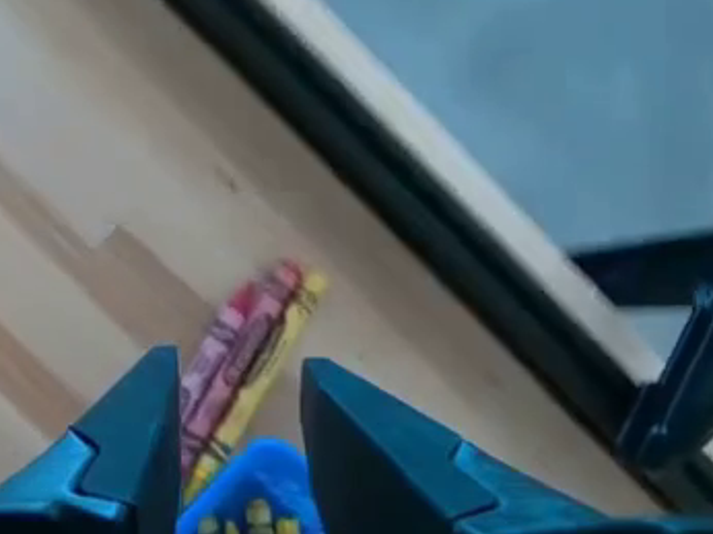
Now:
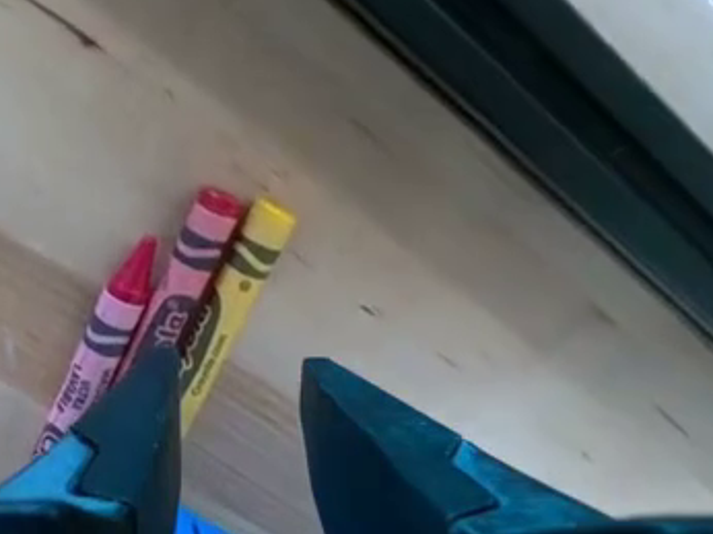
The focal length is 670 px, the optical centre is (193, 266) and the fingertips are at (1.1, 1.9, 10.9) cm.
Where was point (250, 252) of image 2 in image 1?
[304, 295]
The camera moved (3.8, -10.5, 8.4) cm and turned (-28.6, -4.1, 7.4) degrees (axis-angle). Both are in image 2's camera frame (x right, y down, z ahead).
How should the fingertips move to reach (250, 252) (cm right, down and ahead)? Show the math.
Match in image 1: (304, 295)
Lens distortion: small
Without the rotation = (304, 295) rotated by (28.6, 4.1, -7.4) degrees = (351, -85)
Disparity in y = -85 - 252 = -337 px
Pixels from centre = -85 - 266 = -351 px
Depth = (focal length · move down - pixels from centre · move ahead) / disparity = (670 · (-10.5) - (-351) · 8.4) / (-337) = (-7035 - (-2948.4)) / (-337) = -4086.6 / (-337) = 12.1 cm
Right of the camera = (x - centre x) · depth / focal length = (250 - 193) · 12.1 / 670 = 1.0 cm
Down from the camera = (y - centre y) · depth / focal length = (252 - 266) · 12.1 / 670 = -0.3 cm
Offset = (right, down, depth) - fingertips = (1.0, -0.3, 12.1) - (1.1, 1.9, 10.9) = (-0.1, -2.2, 1.2) cm
Is that point where the fingertips would close? no
